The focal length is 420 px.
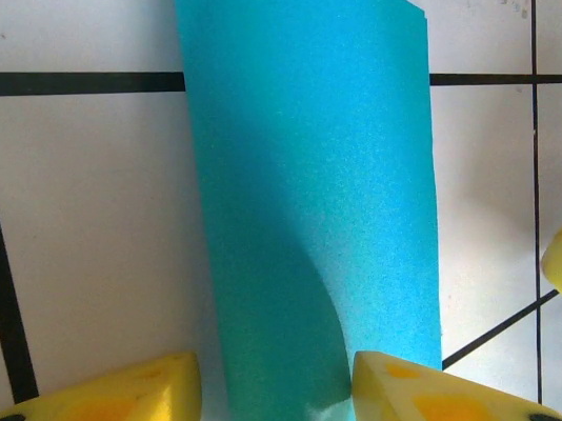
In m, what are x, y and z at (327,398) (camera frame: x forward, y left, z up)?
(0.096, -0.011, -0.044)

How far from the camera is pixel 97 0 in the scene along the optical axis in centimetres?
7.7

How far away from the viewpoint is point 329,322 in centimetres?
9.7

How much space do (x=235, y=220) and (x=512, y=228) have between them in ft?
0.453

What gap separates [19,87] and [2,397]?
0.179 ft

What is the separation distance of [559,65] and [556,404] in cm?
16.6

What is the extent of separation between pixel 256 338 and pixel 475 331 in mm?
111

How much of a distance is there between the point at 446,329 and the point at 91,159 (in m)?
0.132

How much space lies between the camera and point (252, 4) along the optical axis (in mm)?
85

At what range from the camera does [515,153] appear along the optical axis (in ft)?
0.569

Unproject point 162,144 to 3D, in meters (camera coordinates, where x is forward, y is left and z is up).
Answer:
(0.086, 0.025, 0.014)

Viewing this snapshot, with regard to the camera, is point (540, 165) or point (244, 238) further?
point (540, 165)

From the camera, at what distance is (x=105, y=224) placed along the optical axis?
0.080m

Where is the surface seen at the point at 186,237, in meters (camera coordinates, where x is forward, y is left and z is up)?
(0.090, 0.021, -0.006)

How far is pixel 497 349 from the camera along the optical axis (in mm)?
174

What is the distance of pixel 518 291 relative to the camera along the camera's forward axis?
0.597 feet

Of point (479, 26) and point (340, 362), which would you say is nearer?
point (340, 362)

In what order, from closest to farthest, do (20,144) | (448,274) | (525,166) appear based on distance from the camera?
(20,144), (448,274), (525,166)

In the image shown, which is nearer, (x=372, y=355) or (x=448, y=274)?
(x=372, y=355)

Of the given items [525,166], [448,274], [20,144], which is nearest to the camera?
[20,144]

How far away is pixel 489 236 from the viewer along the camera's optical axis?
0.542 feet

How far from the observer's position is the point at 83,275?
3.08 inches

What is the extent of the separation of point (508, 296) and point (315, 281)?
0.123 metres
